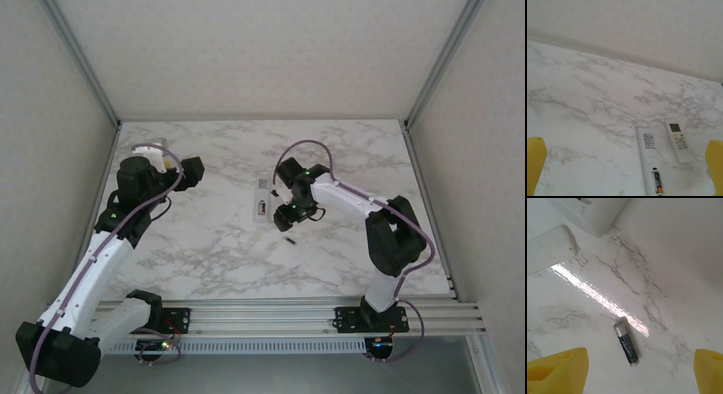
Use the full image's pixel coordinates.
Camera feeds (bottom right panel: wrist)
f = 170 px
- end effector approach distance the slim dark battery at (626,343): 2 in.
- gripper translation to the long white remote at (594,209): 1 in to the left / 3 in up / 2 in forward.
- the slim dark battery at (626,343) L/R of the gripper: Left.
